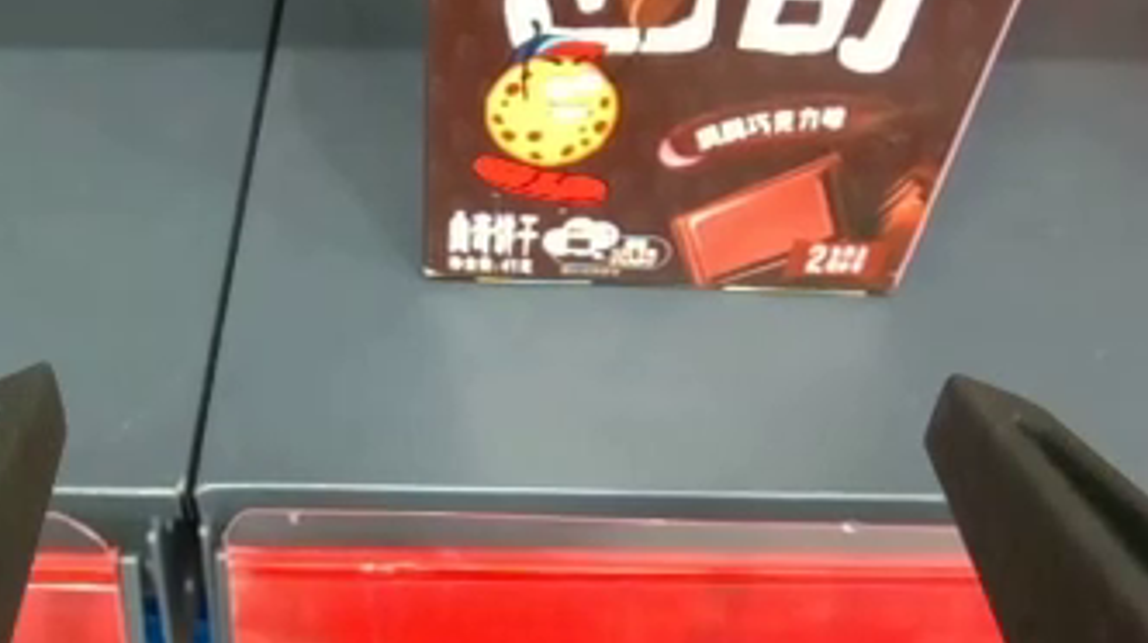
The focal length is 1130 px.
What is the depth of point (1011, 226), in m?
0.26
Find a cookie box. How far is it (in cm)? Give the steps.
Position in the image: (724, 46)
Edges: (423, 57), (994, 57)
Span in pixels = 994 - 423 = 571 px
True span ≈ 10.8 cm
Depth = focal length · true span / span in pixels = 1130 · 10.8 / 571 = 21.4 cm
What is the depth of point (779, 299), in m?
0.25
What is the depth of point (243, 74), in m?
0.28
